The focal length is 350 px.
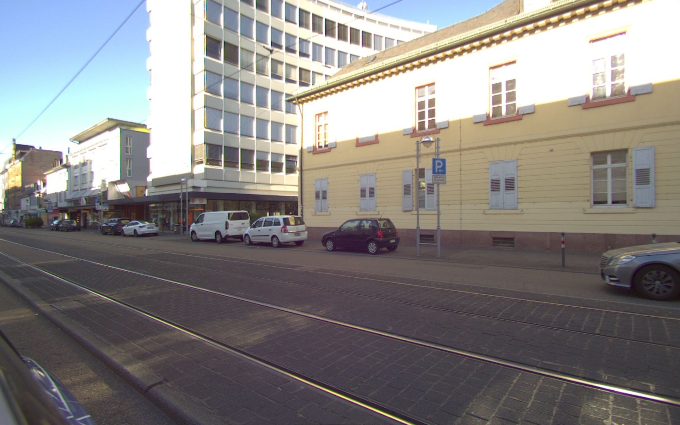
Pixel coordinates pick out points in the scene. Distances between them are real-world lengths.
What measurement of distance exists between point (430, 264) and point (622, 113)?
28.2 ft

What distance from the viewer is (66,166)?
59255mm

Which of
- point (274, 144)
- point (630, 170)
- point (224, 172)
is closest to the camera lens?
point (630, 170)

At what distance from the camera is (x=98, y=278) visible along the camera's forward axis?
8.66m

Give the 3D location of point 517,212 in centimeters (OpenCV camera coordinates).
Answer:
(749, 6, 1451)

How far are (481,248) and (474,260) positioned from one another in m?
3.61

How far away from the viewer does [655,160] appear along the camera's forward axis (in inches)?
462

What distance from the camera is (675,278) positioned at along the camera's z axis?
614 cm

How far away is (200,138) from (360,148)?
60.9ft

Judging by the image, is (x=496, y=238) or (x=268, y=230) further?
(x=268, y=230)

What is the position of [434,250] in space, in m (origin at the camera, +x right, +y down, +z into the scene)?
(4.39, 1.67, 15.56)

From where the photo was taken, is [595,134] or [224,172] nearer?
[595,134]

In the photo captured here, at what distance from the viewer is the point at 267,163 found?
36.8 m

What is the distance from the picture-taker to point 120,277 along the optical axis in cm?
868

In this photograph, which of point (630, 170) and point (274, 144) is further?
point (274, 144)

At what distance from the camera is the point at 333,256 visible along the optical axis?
14366mm

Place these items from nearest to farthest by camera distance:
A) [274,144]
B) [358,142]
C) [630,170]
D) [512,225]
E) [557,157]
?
[630,170]
[557,157]
[512,225]
[358,142]
[274,144]

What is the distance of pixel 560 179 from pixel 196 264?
1352 centimetres

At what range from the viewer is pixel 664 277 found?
6410 millimetres

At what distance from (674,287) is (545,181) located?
27.7ft

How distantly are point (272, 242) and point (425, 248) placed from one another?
7637 mm

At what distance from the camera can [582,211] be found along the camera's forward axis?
1310 centimetres

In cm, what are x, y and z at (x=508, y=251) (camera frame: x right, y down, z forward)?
(698, 159, 1420)
